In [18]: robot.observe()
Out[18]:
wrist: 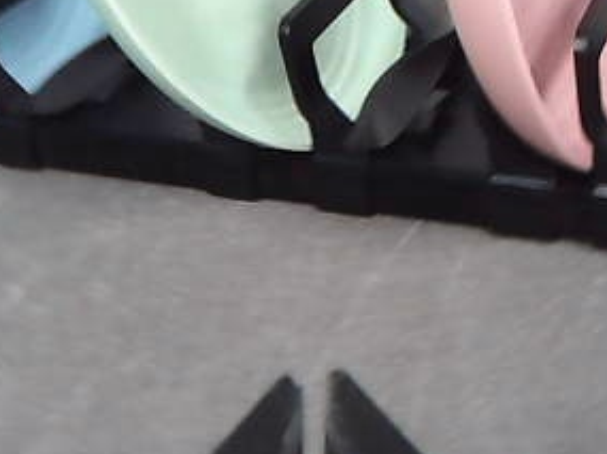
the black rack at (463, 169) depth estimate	34 centimeters
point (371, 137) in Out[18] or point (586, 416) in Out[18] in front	Point (586, 416) in Out[18]
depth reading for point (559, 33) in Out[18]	37 centimeters
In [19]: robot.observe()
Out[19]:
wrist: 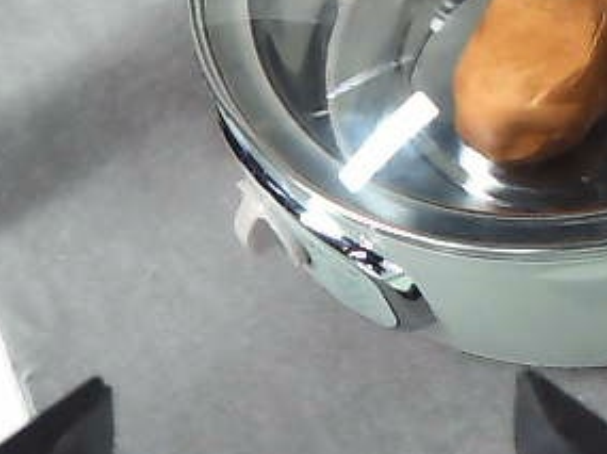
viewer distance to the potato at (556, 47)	32 centimeters
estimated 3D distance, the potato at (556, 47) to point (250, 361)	19 centimeters
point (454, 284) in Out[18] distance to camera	33 centimeters
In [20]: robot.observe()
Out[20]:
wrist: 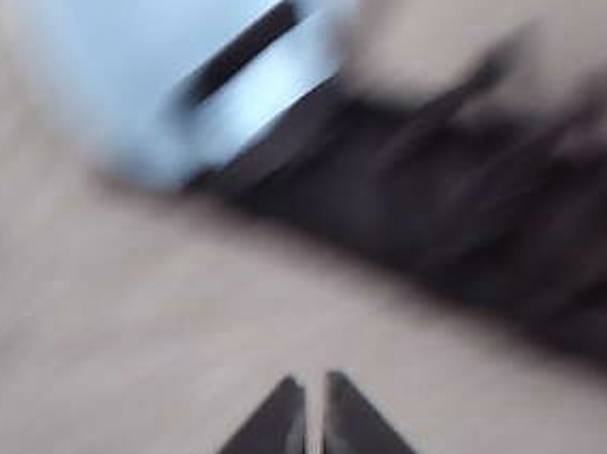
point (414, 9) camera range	62 centimeters
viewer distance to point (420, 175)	49 centimeters
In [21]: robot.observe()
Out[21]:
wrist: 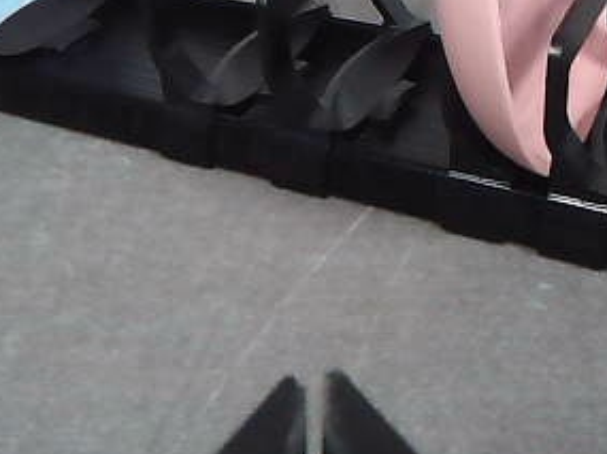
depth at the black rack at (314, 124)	37 centimeters
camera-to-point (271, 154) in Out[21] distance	37 centimeters
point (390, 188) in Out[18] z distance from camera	36 centimeters
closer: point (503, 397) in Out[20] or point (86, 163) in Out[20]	Point (503, 397) in Out[20]
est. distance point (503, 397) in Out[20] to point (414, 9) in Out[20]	31 centimeters
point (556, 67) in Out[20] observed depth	55 centimeters
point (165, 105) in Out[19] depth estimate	49 centimeters
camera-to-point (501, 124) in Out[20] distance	50 centimeters
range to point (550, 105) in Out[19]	32 centimeters
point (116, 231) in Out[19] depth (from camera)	47 centimeters
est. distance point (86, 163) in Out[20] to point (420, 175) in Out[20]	19 centimeters
